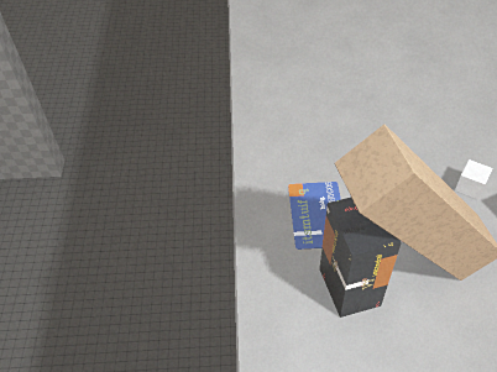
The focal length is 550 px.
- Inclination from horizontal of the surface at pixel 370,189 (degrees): 40
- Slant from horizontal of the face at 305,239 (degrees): 0
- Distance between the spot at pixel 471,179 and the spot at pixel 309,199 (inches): 6.6
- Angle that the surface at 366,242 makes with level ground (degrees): 0
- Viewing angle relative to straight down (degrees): 41
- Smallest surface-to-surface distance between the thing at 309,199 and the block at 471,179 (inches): 4.9
